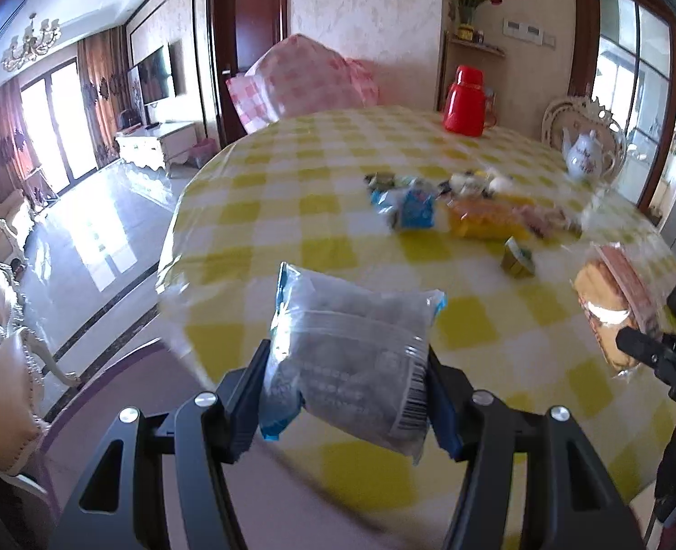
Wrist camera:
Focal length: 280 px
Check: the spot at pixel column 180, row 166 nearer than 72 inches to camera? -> No.
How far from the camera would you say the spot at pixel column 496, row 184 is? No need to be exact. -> Around 16 inches.
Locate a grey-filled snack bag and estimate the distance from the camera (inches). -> column 346, row 362, 3 inches
